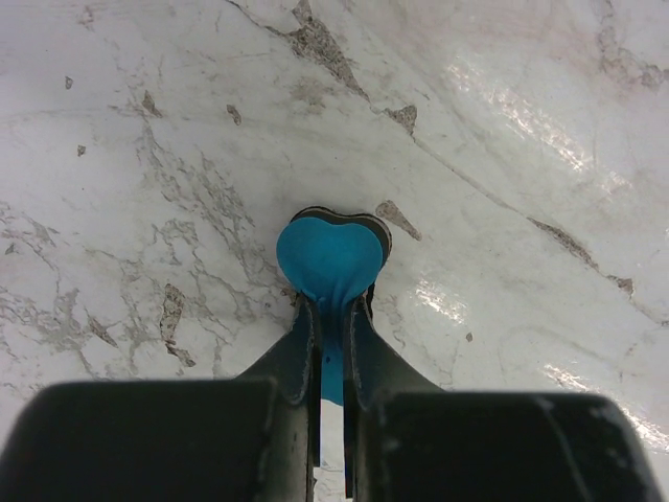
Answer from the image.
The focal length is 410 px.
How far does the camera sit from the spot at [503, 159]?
The depth is 5.8 inches.
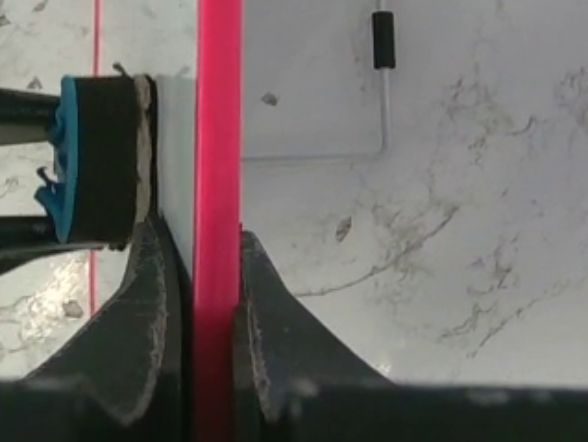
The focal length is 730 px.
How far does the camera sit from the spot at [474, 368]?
The depth is 13.4 inches.
